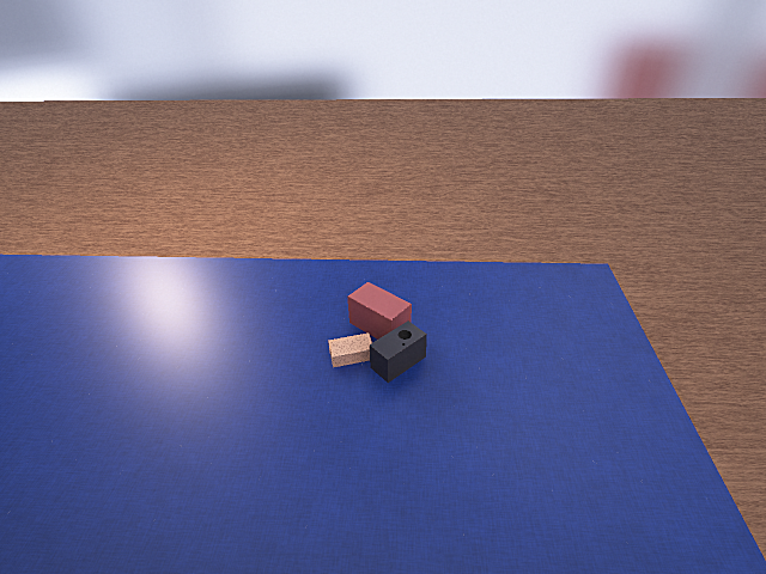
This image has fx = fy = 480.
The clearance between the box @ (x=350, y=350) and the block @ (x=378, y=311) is 1.8 cm.
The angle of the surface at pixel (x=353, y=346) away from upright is 88 deg.
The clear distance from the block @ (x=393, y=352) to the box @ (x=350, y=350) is 1.0 cm.
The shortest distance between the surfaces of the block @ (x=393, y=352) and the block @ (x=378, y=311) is 1.2 cm.
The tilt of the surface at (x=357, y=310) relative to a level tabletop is 89 deg.
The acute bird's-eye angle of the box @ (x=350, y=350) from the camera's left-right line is 14 deg.
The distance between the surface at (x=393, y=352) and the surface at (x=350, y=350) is 9.0 cm.
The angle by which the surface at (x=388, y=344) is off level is 0 deg.
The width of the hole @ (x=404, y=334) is 2.4 cm.
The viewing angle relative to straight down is 52 deg.
